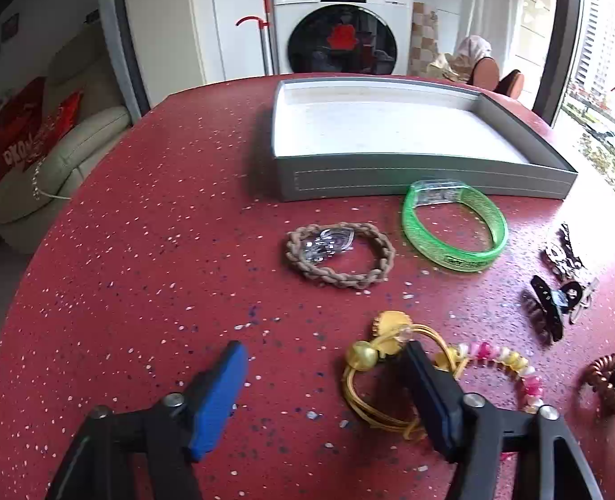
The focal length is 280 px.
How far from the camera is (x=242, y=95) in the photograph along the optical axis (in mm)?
383

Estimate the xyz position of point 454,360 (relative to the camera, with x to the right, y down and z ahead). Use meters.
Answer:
(0.068, 0.051, 0.108)

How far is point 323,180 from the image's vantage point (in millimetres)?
181

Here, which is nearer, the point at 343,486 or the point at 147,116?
the point at 343,486

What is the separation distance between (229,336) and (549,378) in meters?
0.177

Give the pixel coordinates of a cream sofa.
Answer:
(61, 164)

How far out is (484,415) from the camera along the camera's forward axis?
2.27 inches

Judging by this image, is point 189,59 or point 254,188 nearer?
point 254,188

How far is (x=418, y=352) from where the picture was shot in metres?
0.096

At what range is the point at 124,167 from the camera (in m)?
0.274

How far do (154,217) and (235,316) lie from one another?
122mm

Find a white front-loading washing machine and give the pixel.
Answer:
(343, 29)

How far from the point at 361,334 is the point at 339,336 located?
0.011 meters

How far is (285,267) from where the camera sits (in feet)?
0.514

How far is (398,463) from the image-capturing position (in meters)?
0.085

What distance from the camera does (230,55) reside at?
1024mm

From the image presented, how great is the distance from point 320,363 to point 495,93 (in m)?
0.619

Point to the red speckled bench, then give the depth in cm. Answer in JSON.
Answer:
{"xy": [141, 280], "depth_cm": 15.8}

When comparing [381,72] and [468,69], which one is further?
[381,72]

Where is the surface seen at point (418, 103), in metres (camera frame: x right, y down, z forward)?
(0.148, -0.204, 0.320)
